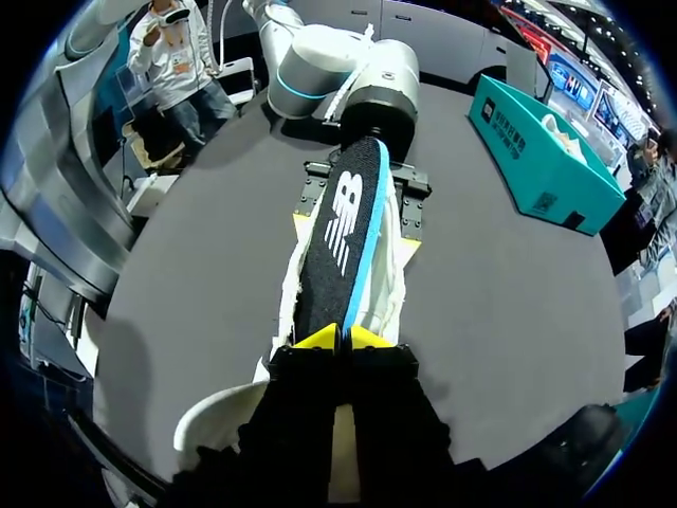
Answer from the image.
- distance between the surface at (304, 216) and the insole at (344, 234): 8 cm
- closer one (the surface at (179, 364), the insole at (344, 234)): The insole at (344, 234)
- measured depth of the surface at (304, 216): 20 cm
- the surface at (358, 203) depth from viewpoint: 13 cm
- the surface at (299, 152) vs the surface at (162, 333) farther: The surface at (299, 152)
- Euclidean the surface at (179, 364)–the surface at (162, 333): 5 cm
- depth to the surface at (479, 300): 21 cm
